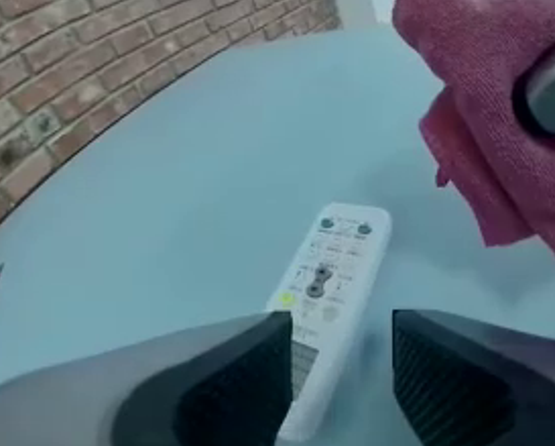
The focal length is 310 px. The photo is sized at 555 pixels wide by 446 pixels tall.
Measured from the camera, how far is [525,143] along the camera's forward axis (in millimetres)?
72

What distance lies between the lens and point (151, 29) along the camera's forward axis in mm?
658

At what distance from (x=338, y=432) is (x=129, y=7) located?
845 mm

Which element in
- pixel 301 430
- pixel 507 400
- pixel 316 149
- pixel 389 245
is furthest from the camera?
pixel 316 149

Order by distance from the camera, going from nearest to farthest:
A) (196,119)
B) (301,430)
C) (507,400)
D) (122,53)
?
(507,400) → (301,430) → (196,119) → (122,53)

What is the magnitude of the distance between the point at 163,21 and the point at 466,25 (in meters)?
0.83

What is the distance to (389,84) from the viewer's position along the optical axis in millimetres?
323

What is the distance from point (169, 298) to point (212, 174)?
145mm

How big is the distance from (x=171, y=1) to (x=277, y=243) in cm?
79.3

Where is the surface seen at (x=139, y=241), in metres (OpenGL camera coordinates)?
(-0.130, -0.020, -0.289)

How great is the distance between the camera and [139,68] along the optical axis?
664 millimetres

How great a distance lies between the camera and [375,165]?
234 millimetres

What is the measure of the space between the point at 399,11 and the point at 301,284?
0.14m

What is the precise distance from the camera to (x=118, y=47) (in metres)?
0.61

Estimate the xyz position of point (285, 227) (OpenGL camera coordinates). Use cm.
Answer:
(0.6, -0.3, -22.7)

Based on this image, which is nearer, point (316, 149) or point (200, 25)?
point (316, 149)

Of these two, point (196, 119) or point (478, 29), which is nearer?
point (478, 29)

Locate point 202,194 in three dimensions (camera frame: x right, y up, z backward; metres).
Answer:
(-0.074, 0.027, -0.304)

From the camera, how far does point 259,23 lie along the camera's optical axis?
93.0 centimetres

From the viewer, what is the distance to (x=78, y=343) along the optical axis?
0.23 m

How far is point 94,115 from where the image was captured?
2.007 feet

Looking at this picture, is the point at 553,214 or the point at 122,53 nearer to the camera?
the point at 553,214

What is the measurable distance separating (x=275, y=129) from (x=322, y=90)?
9.6cm
